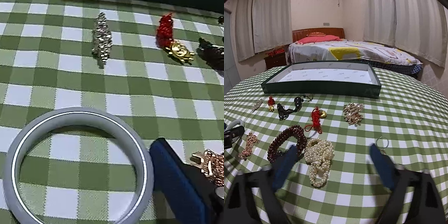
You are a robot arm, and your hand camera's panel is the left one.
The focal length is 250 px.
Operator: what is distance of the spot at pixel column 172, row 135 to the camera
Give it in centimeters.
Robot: 13.7 cm
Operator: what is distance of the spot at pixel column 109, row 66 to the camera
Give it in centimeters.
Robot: 15.6 cm
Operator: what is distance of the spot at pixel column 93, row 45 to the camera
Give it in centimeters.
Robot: 16.4 cm
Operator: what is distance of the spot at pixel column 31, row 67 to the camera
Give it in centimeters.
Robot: 14.3 cm
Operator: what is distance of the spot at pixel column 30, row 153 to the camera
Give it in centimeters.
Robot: 11.5 cm
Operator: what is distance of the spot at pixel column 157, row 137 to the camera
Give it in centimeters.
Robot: 13.4 cm
